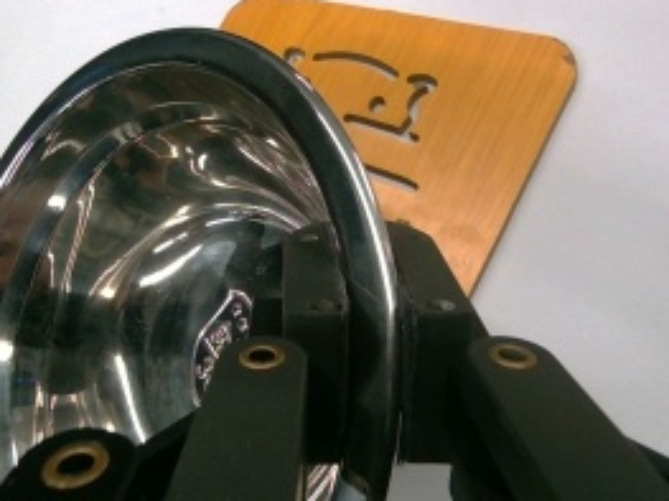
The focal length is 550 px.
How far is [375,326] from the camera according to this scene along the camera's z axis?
8.0 centimetres

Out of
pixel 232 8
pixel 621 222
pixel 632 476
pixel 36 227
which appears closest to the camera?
pixel 632 476

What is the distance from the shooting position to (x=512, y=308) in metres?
0.148

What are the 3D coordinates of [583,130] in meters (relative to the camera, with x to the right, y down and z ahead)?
(0.069, -0.033, 0.155)

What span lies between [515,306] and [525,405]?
3.53 inches

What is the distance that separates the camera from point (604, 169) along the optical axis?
0.150 m

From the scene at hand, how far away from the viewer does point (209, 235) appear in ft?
0.528

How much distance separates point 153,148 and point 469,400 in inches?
4.84

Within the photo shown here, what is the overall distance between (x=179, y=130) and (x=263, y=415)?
111mm

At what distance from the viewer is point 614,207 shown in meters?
0.146

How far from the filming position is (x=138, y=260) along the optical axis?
0.168 meters

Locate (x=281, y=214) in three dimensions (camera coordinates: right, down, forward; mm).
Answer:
(-14, -9, 146)

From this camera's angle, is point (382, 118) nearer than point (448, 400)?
No

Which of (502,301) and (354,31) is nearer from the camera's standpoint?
(502,301)

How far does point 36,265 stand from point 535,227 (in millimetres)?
148

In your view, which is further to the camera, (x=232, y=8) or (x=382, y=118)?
(x=232, y=8)

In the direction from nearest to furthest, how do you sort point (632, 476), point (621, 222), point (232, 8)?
1. point (632, 476)
2. point (621, 222)
3. point (232, 8)

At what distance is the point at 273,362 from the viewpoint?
70 millimetres

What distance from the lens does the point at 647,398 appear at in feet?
0.429

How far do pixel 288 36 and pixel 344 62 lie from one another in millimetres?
30

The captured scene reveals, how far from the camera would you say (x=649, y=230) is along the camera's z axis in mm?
141

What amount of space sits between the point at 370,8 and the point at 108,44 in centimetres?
13.7

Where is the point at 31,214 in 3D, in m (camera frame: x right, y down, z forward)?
(-0.093, -0.011, 0.165)
